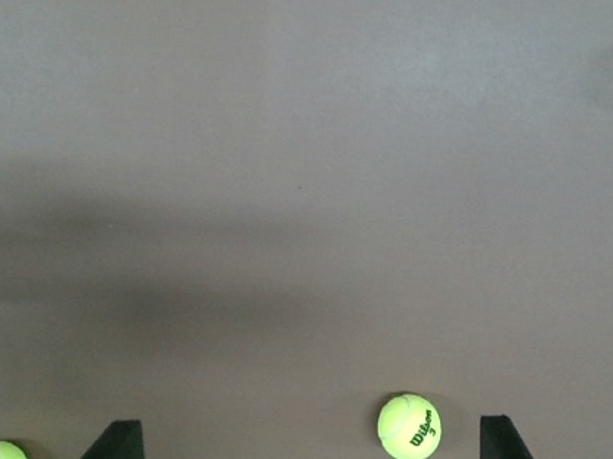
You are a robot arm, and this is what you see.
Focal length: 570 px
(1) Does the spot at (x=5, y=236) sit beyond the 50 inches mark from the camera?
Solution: no
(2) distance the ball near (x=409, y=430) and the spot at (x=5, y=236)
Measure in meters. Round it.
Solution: approximately 0.48 meters
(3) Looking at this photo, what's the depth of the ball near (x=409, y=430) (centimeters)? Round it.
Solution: approximately 59 centimeters
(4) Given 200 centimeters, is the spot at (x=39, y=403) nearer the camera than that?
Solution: yes
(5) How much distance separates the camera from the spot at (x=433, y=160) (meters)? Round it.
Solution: approximately 0.59 meters
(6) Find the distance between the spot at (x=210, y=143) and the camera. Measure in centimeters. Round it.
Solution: approximately 61 centimeters
